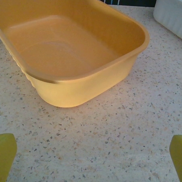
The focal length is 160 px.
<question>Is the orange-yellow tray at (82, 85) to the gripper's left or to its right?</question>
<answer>left</answer>
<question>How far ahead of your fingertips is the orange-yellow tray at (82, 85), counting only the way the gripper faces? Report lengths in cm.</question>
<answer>about 7.1 centimeters</answer>
